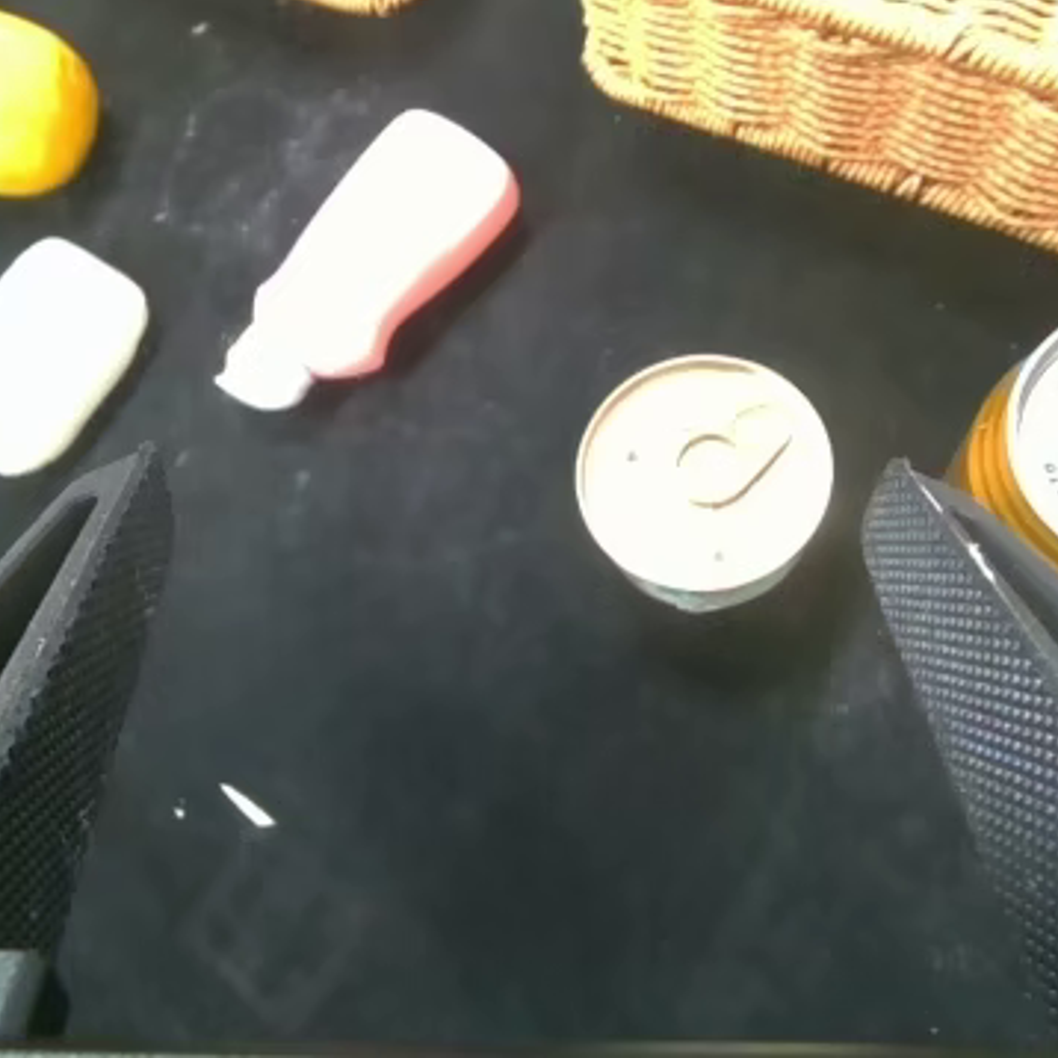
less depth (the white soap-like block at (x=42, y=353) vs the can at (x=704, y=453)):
the can
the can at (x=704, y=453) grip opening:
67 millimetres
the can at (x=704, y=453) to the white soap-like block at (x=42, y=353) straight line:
252 millimetres
